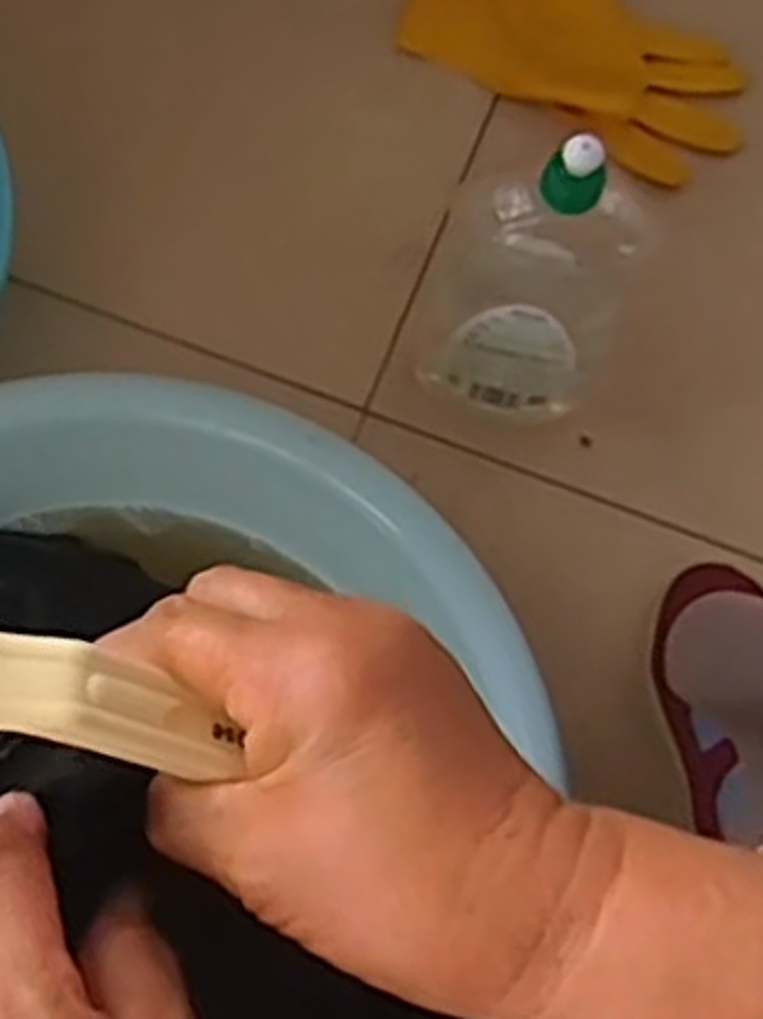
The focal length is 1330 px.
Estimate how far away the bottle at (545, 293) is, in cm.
75.9
